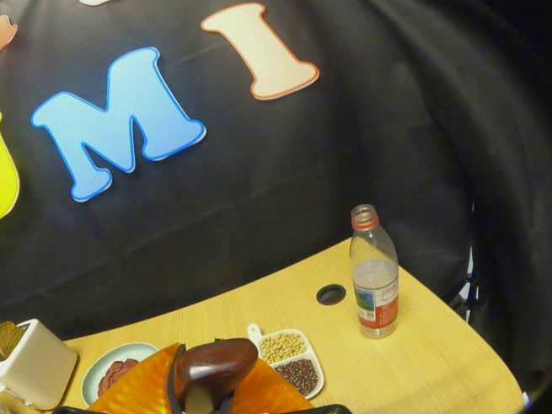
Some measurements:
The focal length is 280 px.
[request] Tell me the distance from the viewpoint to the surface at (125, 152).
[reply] roughly 0.483 meters
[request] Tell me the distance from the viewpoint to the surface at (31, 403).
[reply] roughly 0.219 meters
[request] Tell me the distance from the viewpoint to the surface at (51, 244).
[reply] roughly 0.481 meters
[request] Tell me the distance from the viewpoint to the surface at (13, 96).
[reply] roughly 0.366 meters
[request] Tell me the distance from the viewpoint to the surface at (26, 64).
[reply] roughly 0.356 meters
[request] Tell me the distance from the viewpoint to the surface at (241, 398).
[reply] roughly 0.080 meters
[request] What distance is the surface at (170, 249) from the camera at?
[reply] roughly 0.557 meters
